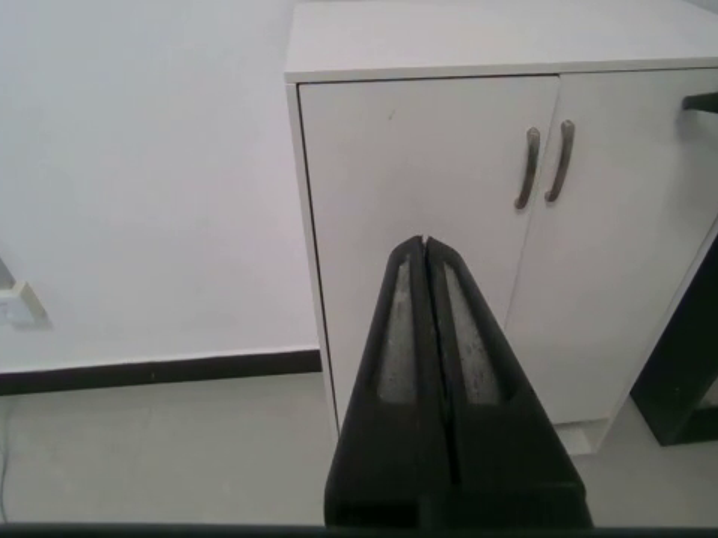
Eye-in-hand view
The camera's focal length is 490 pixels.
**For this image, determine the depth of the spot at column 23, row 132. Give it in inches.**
28.7

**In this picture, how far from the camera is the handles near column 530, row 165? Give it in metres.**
0.479

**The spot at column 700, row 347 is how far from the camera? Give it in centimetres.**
79.8

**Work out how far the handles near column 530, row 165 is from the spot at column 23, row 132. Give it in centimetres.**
70.3

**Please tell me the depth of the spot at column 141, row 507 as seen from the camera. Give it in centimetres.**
90.5

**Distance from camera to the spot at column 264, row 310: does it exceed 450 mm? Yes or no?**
yes

